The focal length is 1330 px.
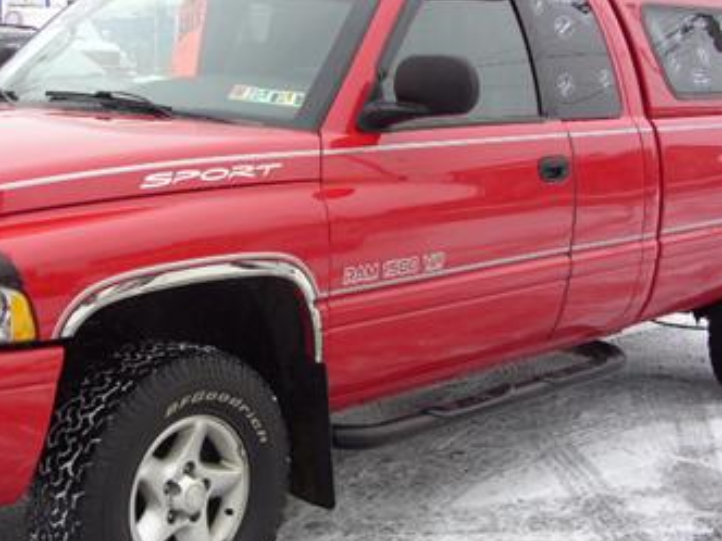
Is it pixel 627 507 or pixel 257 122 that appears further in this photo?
pixel 627 507

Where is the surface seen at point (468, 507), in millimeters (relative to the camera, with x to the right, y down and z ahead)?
(380, 841, 4770)

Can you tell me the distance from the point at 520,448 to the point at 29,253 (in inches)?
113

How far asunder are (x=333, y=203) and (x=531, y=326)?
124cm

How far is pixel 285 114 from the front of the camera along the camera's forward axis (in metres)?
4.07

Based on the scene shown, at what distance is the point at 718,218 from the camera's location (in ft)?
19.1

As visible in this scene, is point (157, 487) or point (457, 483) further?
point (457, 483)

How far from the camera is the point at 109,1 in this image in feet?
16.3

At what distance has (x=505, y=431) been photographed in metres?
5.76

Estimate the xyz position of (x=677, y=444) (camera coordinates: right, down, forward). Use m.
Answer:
(1.31, 0.73, 5.67)

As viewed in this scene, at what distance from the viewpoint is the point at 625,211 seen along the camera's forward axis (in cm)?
521

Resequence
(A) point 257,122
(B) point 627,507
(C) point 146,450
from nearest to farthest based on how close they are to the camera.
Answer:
(C) point 146,450, (A) point 257,122, (B) point 627,507

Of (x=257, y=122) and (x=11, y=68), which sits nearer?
(x=257, y=122)

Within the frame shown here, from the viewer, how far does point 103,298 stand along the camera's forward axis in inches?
130

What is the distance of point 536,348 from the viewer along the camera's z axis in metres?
5.08

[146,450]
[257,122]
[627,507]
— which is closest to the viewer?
[146,450]

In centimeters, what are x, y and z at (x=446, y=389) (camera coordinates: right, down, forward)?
(39, 55, 621)

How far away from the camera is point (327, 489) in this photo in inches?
159

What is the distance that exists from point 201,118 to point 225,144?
396 millimetres

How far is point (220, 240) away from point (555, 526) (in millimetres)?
1739

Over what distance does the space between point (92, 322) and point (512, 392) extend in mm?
1977

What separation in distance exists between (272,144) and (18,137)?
2.37 ft

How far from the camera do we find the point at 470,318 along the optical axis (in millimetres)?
4545
